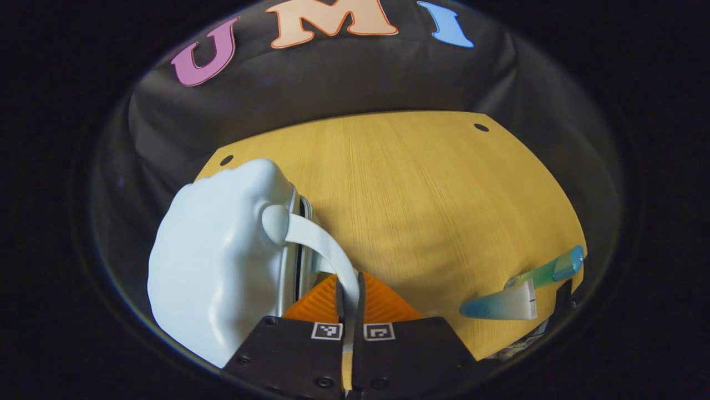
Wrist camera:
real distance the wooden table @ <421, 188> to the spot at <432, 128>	0.26m.
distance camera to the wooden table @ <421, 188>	0.29m.
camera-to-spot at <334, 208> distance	0.28m.
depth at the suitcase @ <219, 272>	0.09m.
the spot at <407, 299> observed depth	0.18m.
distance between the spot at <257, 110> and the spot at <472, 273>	0.72m.
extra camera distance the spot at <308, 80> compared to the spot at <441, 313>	0.23m.
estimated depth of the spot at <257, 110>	0.45m.
